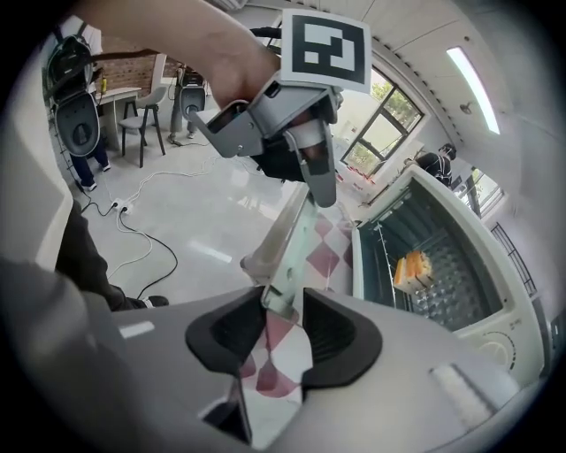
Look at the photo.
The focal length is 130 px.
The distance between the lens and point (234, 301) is 7.6 cm.
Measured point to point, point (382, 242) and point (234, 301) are 34.2 cm apart.
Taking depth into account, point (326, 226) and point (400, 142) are 348.5 cm apart.
